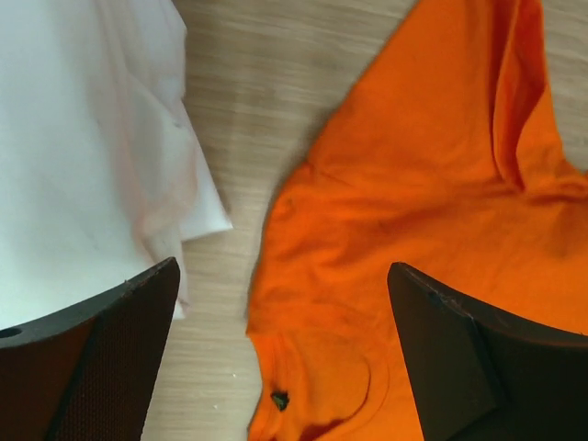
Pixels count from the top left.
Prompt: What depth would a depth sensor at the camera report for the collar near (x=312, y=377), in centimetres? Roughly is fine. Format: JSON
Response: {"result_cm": 30}

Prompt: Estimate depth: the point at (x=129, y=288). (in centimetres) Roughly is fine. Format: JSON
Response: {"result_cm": 11}

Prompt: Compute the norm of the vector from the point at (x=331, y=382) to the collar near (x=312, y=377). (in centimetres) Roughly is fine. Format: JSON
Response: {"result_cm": 2}

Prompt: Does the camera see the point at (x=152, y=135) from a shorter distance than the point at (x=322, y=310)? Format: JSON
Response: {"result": true}

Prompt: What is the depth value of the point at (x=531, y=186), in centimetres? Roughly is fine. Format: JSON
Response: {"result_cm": 26}

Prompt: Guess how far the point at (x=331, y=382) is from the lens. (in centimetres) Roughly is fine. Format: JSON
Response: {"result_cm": 31}

